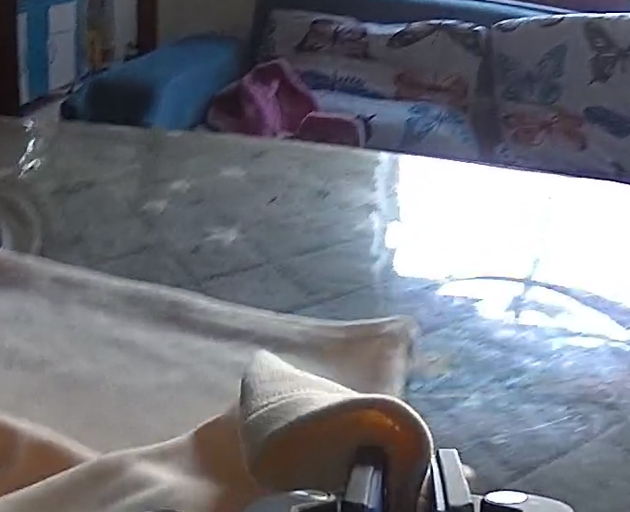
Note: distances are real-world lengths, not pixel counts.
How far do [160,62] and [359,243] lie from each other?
4.086 ft

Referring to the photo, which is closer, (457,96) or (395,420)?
(395,420)

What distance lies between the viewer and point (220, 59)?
1.702m

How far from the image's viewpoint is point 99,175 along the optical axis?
557mm

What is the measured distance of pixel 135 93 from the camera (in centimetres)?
137.4

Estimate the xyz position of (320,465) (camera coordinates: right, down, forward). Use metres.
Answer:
(0.001, 0.044, 0.141)

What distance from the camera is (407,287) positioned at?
0.404 meters

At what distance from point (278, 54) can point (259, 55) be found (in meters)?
0.067

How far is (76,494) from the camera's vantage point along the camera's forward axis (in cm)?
22.2

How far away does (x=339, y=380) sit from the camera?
305mm

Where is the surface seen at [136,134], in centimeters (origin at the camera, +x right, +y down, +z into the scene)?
(-17.6, -11.9, 65.4)

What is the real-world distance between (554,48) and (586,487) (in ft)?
5.458

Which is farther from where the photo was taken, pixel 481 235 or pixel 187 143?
pixel 187 143

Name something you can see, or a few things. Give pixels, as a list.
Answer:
- sleeve cuff [313, 409]

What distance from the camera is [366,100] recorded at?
68.11 inches

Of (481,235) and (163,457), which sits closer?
(163,457)

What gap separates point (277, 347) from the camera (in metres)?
0.331

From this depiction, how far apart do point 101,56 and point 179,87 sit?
2957 millimetres
